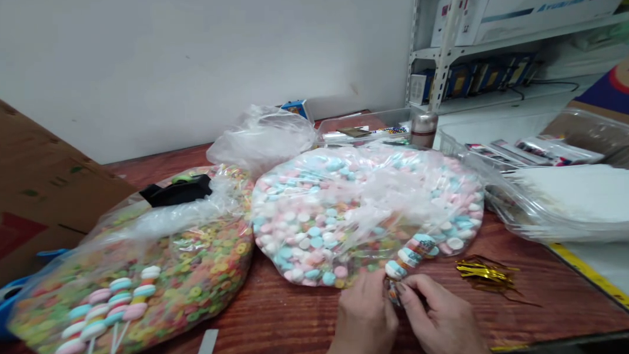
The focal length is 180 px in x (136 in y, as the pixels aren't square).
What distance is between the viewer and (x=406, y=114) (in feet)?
2.449

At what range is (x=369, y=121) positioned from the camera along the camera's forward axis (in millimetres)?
859

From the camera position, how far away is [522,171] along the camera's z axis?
414 millimetres

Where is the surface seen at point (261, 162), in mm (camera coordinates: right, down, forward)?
(-157, -58, 567)

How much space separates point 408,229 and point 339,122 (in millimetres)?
746

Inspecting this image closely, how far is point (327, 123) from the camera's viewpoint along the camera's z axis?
94.0cm

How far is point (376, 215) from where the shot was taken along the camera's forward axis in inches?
12.54

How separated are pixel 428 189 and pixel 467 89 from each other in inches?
36.29

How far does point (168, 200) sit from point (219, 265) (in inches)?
10.10

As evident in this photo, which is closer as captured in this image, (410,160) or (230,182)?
(410,160)

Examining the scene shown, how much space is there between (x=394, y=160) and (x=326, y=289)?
15.60 inches

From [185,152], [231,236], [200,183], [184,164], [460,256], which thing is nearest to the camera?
[460,256]

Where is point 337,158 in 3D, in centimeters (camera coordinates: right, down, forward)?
(6.0, -6.1, 46.2)

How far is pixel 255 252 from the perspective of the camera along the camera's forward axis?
0.440 m

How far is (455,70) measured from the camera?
0.828 m

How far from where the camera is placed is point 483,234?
346 mm

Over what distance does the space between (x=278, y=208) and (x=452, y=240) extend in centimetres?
36.2

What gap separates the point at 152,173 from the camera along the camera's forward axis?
3.271 ft

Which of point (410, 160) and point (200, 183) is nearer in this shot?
point (410, 160)

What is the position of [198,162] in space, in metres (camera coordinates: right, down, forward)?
(-0.605, -0.104, 1.025)

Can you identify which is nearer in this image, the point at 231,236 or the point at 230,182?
the point at 231,236

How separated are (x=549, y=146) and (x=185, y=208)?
92.6cm

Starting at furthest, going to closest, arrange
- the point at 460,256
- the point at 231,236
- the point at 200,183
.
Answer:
the point at 200,183, the point at 231,236, the point at 460,256
